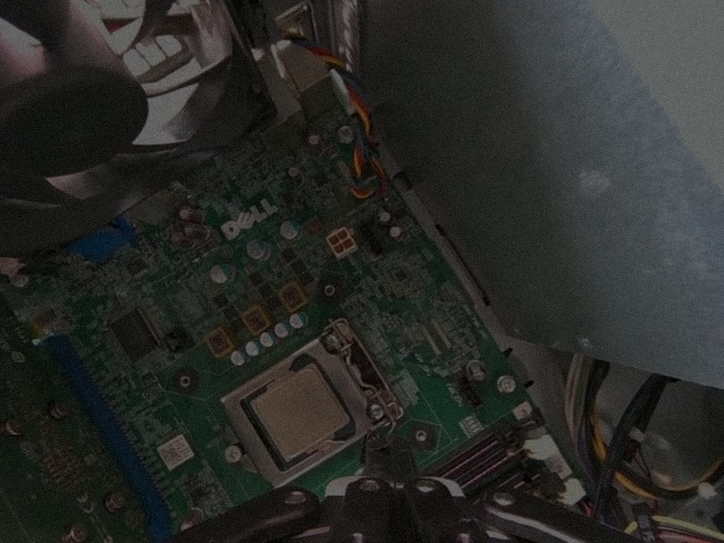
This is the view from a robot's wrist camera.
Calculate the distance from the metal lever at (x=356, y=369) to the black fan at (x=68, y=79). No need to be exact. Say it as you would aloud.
one hundred forty-four millimetres
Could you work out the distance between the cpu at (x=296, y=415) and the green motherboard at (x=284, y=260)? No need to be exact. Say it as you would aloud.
sixty-seven millimetres
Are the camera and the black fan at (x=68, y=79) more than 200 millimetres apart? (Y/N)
N
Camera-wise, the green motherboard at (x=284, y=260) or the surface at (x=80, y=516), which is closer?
the surface at (x=80, y=516)
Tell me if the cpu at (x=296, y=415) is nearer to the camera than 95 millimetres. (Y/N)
N
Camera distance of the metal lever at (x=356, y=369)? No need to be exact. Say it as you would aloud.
one hundred ninety-five millimetres
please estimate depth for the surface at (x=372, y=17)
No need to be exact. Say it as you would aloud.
one hundred thirty-eight millimetres
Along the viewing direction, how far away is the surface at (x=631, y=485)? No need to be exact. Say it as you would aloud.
one hundred eighty-three millimetres
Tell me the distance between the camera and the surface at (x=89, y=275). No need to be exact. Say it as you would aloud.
two hundred millimetres
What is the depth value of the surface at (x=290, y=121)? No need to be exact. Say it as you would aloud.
one hundred seventy-six millimetres
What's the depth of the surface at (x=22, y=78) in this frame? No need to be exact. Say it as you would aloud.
eighty-seven millimetres
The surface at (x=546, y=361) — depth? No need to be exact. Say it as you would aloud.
two hundred eight millimetres
